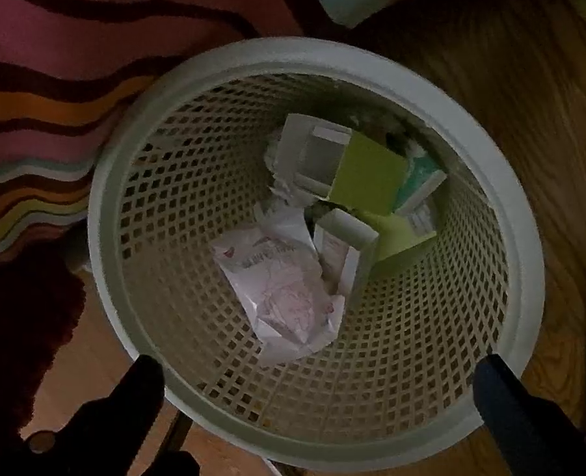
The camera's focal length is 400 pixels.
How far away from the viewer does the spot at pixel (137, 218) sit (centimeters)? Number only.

24.3

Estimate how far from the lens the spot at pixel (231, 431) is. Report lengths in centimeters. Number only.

24.4

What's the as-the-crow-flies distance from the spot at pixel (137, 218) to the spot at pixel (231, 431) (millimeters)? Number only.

153

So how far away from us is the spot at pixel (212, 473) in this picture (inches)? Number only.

25.5

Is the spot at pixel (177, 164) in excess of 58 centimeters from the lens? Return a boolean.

False

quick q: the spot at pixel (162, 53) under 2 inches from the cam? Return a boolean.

False

